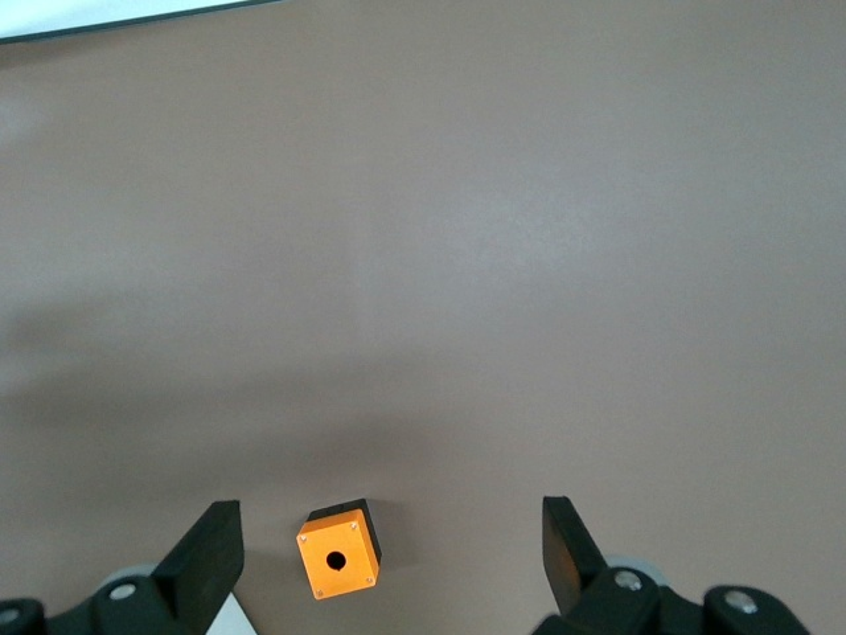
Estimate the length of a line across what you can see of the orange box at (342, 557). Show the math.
Real size: about 9.4 cm
Opposite edges: (328, 508), (351, 590)
Apparent size = sqrt((351 - 328)^2 + (590 - 508)^2) = 85 px
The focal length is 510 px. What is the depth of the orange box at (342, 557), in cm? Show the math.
Distance = focal length * real size / apparent size = 510 * 9.4 / 85 = 56.4 cm
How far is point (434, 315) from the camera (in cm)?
60.8
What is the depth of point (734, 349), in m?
0.60
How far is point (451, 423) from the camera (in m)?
0.62
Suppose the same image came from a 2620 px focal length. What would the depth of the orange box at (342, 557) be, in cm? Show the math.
Distance = focal length * real size / apparent size = 2620 * 9.4 / 85 = 289.7 cm
